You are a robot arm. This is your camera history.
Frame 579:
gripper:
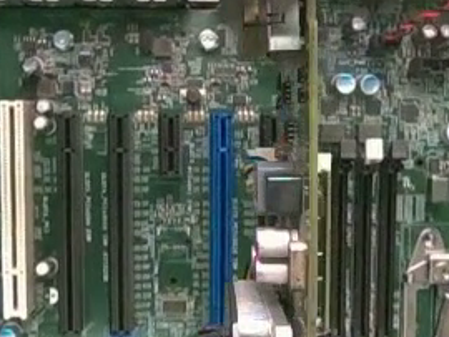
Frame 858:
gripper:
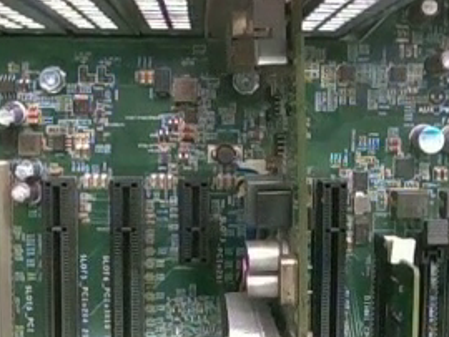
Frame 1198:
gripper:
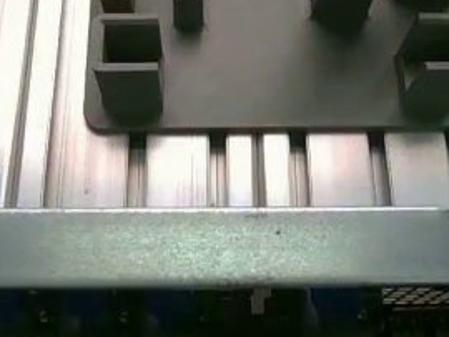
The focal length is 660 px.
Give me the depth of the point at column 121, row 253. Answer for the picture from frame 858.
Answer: About 0.202 m.
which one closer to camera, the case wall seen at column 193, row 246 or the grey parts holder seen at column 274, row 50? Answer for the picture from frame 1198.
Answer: The case wall.
